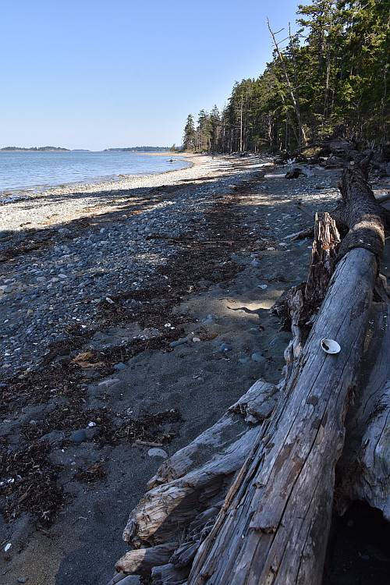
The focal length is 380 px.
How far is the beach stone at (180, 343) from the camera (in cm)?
536.7
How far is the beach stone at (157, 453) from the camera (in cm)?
355.5
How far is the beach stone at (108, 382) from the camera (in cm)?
463.3
